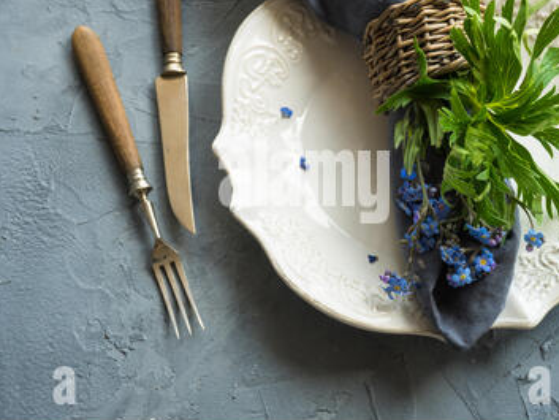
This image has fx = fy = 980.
Relative to the camera, the green parsley sprig at (x=496, y=105) sits at a depth of 20.7 inches.
At full length, the wooden fork handle at (x=108, y=103) measures close to 4.2 inches.
A gripper closing on the wooden fork handle at (x=108, y=103) needs an opening of about 0.6 inches.
